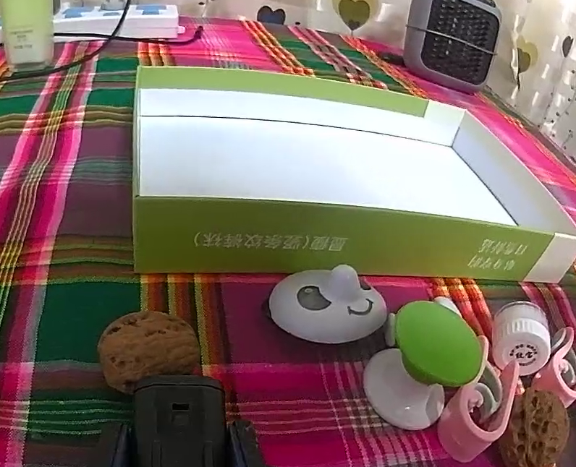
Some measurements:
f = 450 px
Q1. Between the point at (437,359) and the point at (14,186), which is nearer the lens?
A: the point at (14,186) B: the point at (437,359)
A1. B

Q2. Which one is closer up, the point at (363,275) or the point at (397,58)?
A: the point at (397,58) B: the point at (363,275)
A2. B

Q3. For my depth test, please say which of the point at (421,226) and the point at (12,314) is the farther object.
A: the point at (12,314) B: the point at (421,226)
A3. B

Q4. Give the 3D distance separating the point at (12,314) and the point at (397,58).
A: 550 mm B: 919 mm C: 198 mm D: 330 mm
A4. A

Q5. Need depth of the point at (233,358) from the camera.
A: 291 mm B: 145 mm
A5. B

Q6. How far off is the point at (437,359) from the point at (363,275)?
A: 69 mm B: 36 mm
A6. A

